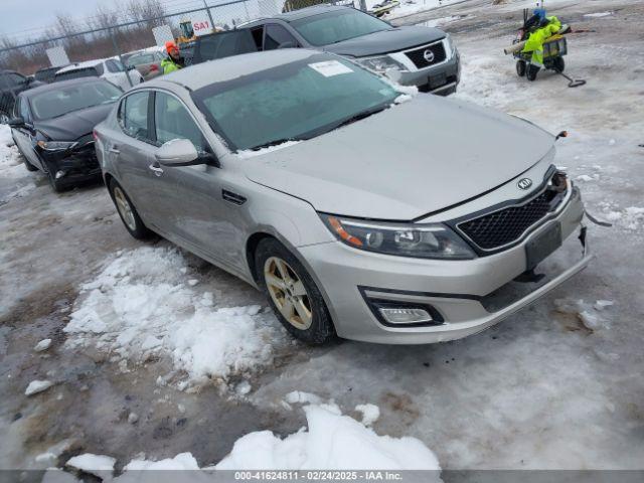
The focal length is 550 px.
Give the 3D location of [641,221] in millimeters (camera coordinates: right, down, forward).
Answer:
(2300, -141, 3941)

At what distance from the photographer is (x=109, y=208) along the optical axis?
24.3 feet

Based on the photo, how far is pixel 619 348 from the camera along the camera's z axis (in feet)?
9.30

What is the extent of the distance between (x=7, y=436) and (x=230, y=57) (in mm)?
3193

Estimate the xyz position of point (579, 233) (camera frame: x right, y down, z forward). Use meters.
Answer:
(1.50, -0.04, 3.19)

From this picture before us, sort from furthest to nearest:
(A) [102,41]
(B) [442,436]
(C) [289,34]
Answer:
(A) [102,41], (C) [289,34], (B) [442,436]

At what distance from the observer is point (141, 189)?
4840 millimetres

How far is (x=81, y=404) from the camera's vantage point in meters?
3.40

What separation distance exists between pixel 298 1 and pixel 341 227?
26673 millimetres

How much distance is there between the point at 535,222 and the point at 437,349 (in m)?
0.89

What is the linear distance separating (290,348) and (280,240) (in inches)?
30.5

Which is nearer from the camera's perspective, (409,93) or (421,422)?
(421,422)

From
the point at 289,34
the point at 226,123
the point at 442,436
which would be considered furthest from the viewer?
the point at 289,34

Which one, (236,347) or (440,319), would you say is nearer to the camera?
(440,319)

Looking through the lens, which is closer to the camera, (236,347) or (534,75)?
(236,347)

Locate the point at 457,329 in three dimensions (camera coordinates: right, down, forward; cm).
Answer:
(66, 43, 266)

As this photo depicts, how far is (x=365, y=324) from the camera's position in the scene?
9.25 feet

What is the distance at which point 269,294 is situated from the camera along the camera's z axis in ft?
11.3

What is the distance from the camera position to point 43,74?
1894cm

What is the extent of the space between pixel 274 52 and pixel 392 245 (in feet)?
8.26

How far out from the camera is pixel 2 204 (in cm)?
923

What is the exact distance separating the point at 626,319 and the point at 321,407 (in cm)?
175

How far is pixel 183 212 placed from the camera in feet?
13.7
